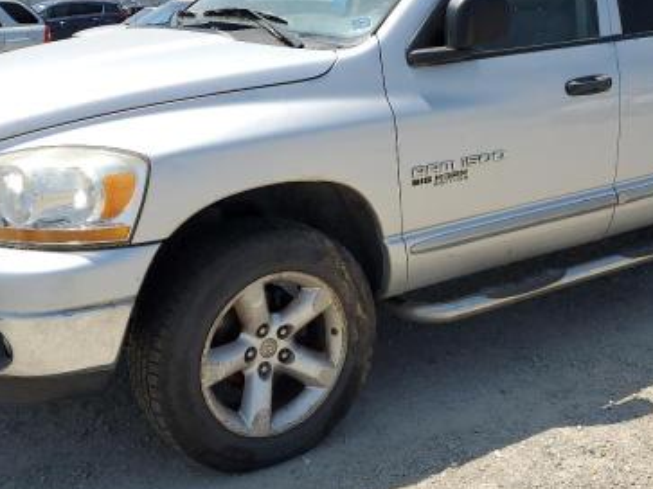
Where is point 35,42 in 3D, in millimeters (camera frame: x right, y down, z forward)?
(-4688, -3269, 15657)

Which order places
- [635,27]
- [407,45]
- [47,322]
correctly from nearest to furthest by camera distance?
[47,322] < [407,45] < [635,27]

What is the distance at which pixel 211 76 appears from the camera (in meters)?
3.17

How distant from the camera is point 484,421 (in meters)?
3.64

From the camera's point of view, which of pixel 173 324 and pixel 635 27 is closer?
pixel 173 324

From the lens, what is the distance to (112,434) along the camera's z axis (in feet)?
12.0

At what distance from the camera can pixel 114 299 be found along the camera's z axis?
2.91m

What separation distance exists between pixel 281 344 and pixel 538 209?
49.2 inches

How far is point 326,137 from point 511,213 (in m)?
0.95

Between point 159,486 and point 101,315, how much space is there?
717mm

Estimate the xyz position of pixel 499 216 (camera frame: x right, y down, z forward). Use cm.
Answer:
(68, -11, 374)

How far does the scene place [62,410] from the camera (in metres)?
3.85

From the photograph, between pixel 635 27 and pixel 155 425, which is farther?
pixel 635 27

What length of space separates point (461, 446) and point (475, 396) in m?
0.44

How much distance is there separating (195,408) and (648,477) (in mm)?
1514

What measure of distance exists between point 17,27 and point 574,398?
13739 millimetres

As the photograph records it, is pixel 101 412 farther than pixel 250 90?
Yes

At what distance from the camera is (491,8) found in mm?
3392

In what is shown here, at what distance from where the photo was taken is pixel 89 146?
9.55 feet

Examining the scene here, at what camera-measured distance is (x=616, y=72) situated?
3.97 m

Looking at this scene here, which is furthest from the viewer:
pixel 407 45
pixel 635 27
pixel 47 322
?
pixel 635 27

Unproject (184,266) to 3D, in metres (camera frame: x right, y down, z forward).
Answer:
(-0.45, 0.07, 3.10)

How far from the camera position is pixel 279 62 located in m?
3.29
